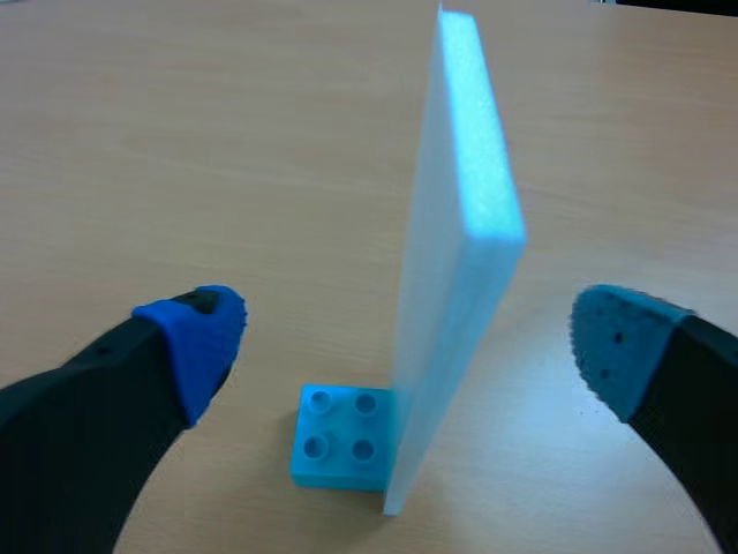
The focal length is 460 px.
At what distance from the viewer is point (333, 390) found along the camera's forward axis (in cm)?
16.2

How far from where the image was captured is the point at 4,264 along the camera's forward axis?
0.207 metres

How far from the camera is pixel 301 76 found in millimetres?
297

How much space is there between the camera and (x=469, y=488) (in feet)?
0.534

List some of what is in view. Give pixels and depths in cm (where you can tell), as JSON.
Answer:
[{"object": "flat white foam board", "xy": [461, 208]}, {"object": "studded blue brick", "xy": [338, 436], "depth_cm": 15.4}]

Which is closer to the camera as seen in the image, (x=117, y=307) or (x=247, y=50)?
(x=117, y=307)

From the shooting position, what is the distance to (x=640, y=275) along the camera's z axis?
21.9 cm

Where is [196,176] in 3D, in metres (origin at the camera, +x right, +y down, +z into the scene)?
(-0.095, -0.059, 0.243)

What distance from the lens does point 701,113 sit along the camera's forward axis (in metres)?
0.294

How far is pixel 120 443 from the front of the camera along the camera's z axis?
75 mm

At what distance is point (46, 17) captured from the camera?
323 millimetres

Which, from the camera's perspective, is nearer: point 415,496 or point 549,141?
point 415,496

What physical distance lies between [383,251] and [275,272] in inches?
2.07

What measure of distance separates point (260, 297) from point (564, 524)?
0.488ft

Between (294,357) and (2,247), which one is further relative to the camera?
(2,247)

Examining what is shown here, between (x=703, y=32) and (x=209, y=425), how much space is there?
1.458 feet

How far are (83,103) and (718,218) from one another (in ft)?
1.222

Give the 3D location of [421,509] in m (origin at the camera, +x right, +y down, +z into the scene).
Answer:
(0.017, 0.079, 0.158)
